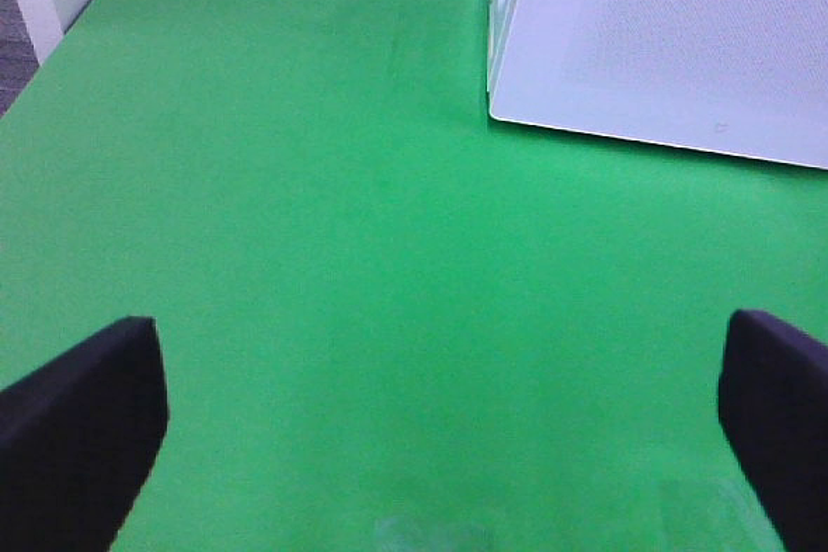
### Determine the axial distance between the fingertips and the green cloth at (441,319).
About 0.261 m

